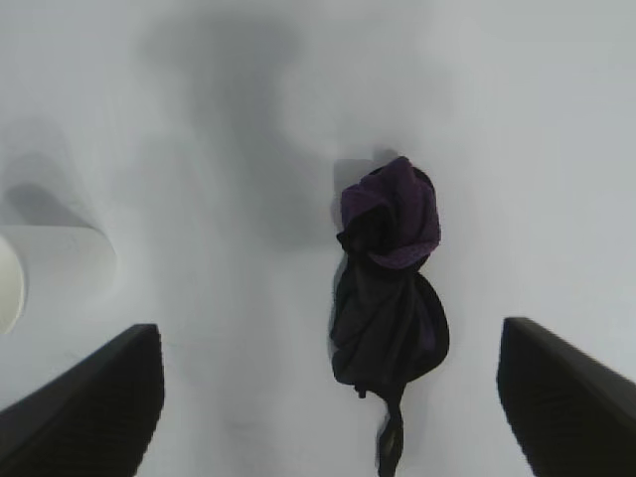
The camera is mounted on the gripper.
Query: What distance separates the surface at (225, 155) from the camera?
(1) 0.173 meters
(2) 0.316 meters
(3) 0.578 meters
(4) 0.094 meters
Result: (2) 0.316 meters
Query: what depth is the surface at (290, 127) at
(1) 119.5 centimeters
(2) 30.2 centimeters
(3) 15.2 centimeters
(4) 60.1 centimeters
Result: (2) 30.2 centimeters
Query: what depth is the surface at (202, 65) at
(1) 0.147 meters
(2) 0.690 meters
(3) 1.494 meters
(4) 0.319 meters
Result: (4) 0.319 meters
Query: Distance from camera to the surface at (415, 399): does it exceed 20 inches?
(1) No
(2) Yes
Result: (1) No
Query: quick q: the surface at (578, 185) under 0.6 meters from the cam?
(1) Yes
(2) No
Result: (1) Yes
